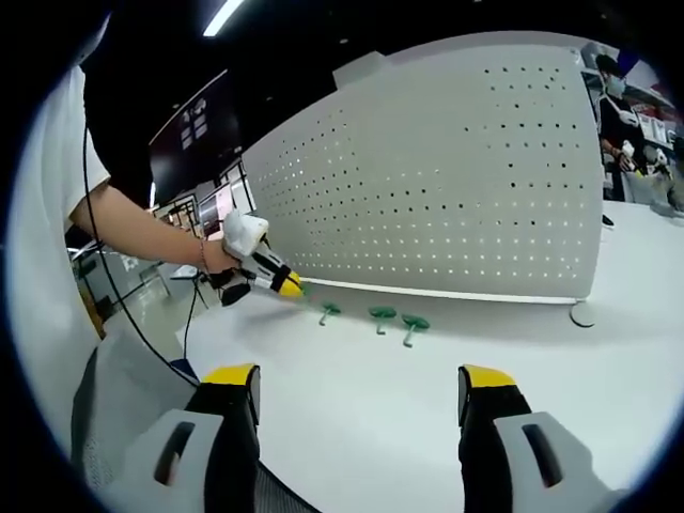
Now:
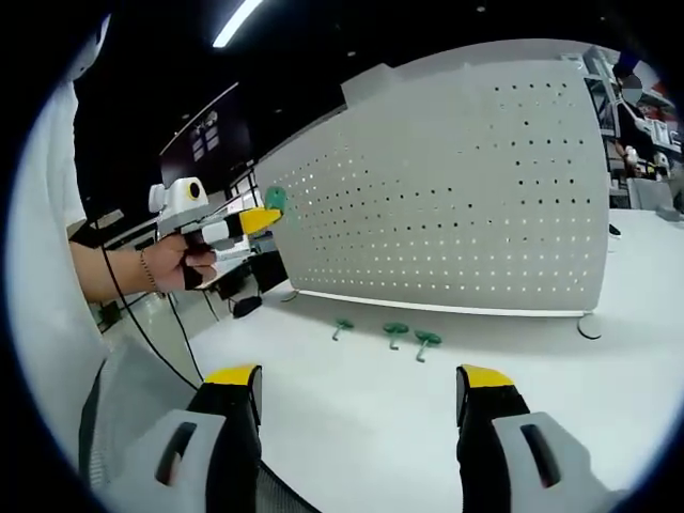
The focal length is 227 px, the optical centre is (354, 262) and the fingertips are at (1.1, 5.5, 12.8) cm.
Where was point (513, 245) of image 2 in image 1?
[503, 228]
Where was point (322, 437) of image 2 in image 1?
[311, 426]
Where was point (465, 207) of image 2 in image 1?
[454, 191]
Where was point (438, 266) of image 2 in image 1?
[426, 249]
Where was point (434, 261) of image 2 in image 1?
[422, 244]
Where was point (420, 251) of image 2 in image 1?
[407, 234]
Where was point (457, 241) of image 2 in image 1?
[446, 223]
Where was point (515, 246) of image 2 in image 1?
[506, 230]
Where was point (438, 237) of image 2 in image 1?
[426, 220]
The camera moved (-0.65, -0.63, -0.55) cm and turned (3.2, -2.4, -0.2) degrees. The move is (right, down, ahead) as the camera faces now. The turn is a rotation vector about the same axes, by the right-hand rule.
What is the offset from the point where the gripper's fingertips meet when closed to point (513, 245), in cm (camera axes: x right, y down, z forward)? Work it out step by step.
In image 1: (503, 228)
Lens distortion: too large to triangulate
Estimated depth ≈ 25.9 cm
Right of the camera ≈ 22.1 cm
Down from the camera ≈ -2.4 cm
From the fingertips = (right, down, depth) − fingertips = (22.1, -2.4, 25.9) − (1.1, 5.5, 12.8) = (21.0, -7.9, 13.1) cm
If I closed now, would that point be between the fingertips? no
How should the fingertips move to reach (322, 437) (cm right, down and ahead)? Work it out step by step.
In image 1: (311, 426)
Lens distortion: too large to triangulate
Estimated depth ≈ 19.8 cm
Right of the camera ≈ -3.7 cm
Down from the camera ≈ 19.9 cm
From the fingertips = (right, down, depth) − fingertips = (-3.7, 19.9, 19.8) − (1.1, 5.5, 12.8) = (-4.8, 14.4, 7.0) cm
If I closed now, would that point be between the fingertips? no
